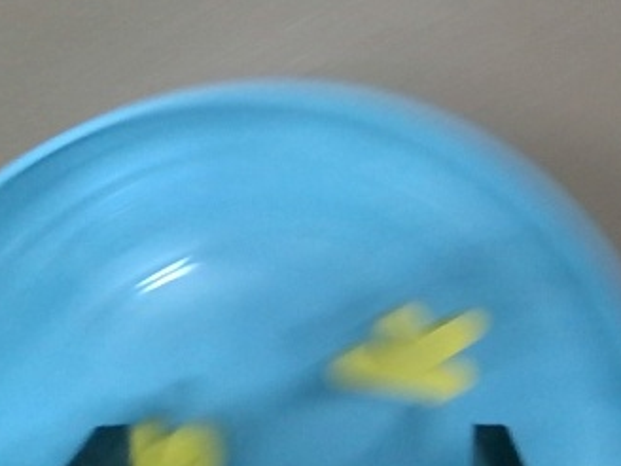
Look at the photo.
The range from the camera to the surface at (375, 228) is 189 mm.
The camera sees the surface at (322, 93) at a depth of 191 mm.
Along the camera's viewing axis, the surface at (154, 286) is 188 mm out.
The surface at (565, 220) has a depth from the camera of 181 mm.
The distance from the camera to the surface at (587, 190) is 200 mm.
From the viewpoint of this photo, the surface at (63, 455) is 190 mm away.
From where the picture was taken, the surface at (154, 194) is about 183 mm away.
